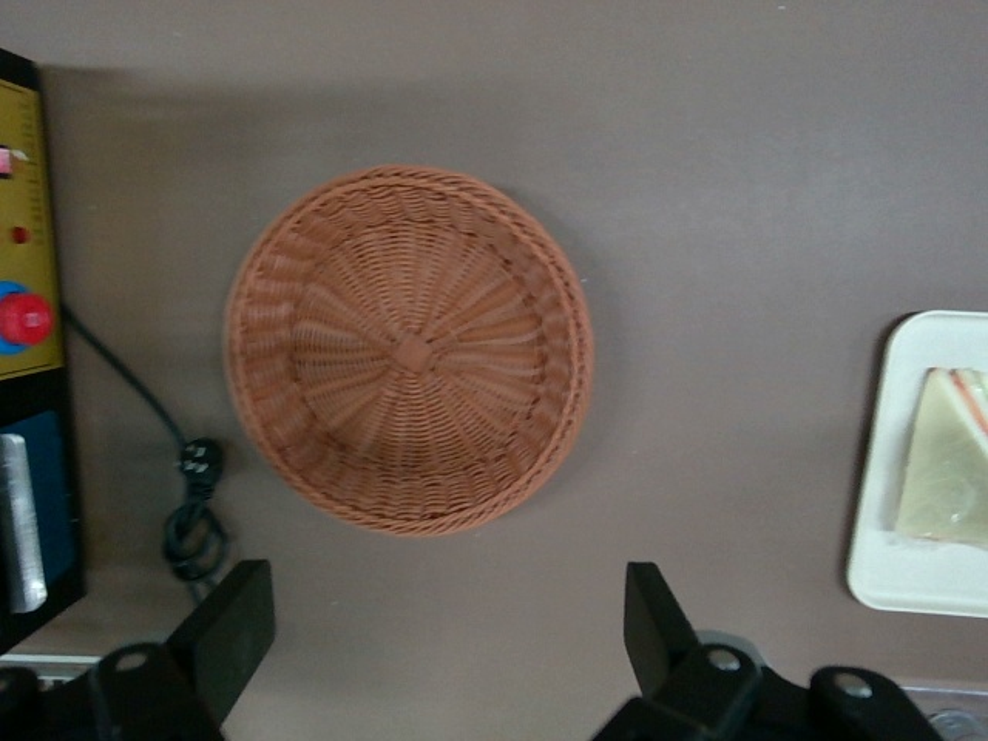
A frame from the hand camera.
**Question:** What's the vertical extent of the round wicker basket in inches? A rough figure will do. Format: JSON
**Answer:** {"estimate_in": 2}

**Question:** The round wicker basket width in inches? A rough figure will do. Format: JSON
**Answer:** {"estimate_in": 11}

